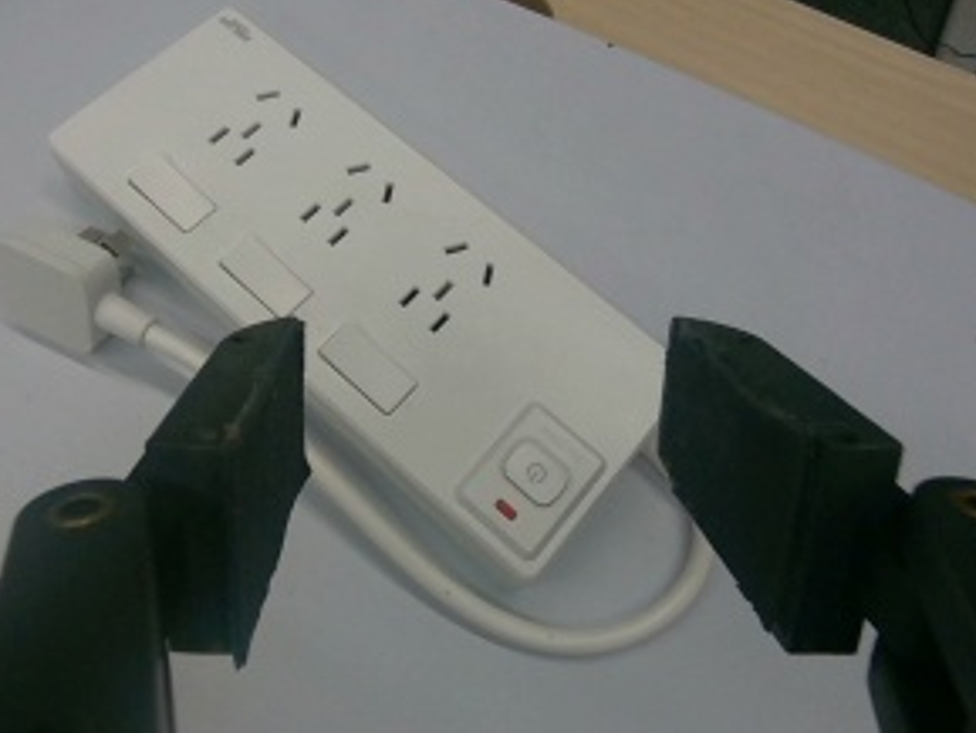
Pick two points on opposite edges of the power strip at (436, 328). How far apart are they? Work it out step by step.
True size ≈ 21.0 cm
Endpoints: (143, 69), (609, 481)
Size in pixels = sqrt((609 - 143)^2 + (481 - 69)^2) = 622 px
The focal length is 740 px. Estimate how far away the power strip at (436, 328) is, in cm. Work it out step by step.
Distance from the camera = focal length * true size / size in pixels = 740 * 21.0 / 622 = 25.0 cm
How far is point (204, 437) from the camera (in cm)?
7.2
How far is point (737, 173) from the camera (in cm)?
29.0
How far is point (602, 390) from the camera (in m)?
0.23
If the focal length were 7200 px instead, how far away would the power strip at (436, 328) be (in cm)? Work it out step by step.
Distance from the camera = focal length * true size / size in pixels = 7200 * 21.0 / 622 = 243.1 cm
